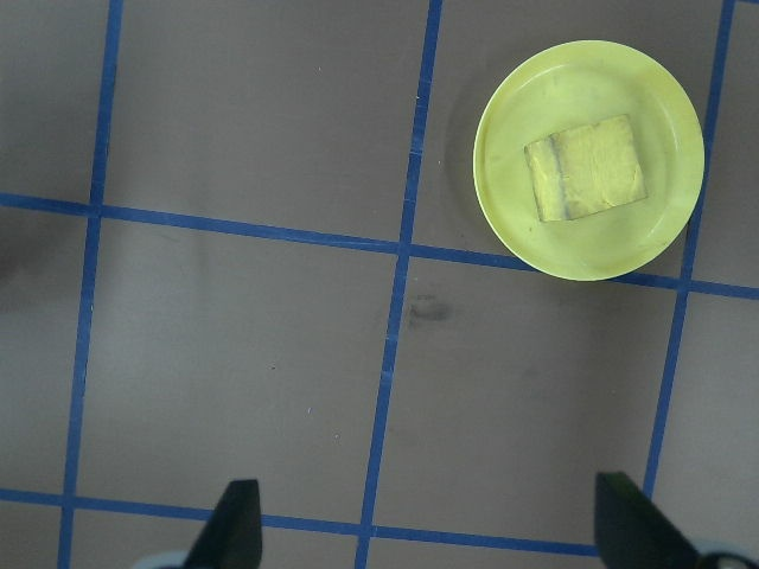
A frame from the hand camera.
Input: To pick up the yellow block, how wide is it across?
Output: about 0.075 meters
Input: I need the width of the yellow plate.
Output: about 0.182 meters
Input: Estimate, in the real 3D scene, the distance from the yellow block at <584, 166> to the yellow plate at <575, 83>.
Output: about 0.094 meters
